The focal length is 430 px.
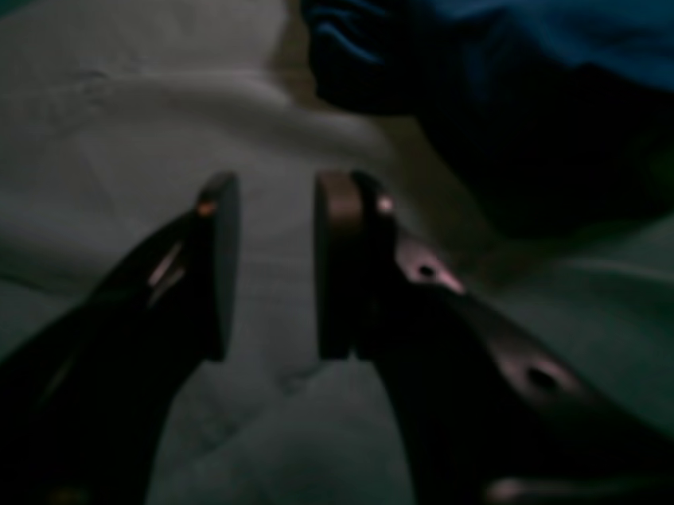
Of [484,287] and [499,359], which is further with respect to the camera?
[484,287]

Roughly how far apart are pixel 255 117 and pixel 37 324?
16.8cm

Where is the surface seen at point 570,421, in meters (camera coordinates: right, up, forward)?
(0.028, -0.020, 0.056)

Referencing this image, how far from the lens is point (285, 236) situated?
0.22 m

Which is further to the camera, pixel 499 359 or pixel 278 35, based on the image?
pixel 278 35

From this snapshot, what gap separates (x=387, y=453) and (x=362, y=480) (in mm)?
14

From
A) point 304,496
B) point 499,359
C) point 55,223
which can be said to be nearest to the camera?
point 499,359

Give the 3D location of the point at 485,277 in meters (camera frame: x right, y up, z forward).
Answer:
(0.068, -0.011, 0.209)

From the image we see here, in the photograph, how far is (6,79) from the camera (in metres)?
0.30

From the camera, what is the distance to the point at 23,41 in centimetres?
31.6

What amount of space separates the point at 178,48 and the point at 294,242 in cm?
18.5

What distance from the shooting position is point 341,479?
0.17 m

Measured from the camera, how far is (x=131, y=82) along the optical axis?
0.932 ft

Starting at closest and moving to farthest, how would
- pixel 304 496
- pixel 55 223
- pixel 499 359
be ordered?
pixel 499 359 → pixel 304 496 → pixel 55 223

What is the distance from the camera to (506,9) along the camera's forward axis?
195mm

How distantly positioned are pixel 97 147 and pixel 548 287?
26.6 cm

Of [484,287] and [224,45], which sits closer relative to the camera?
[484,287]

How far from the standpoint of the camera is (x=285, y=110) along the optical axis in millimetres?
263

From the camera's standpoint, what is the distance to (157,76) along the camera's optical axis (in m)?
0.28

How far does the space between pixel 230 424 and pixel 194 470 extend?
2.3 centimetres

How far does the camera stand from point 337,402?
186 mm

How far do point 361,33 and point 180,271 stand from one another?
21.9cm

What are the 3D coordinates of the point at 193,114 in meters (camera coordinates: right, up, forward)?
(-0.092, 0.088, 0.267)
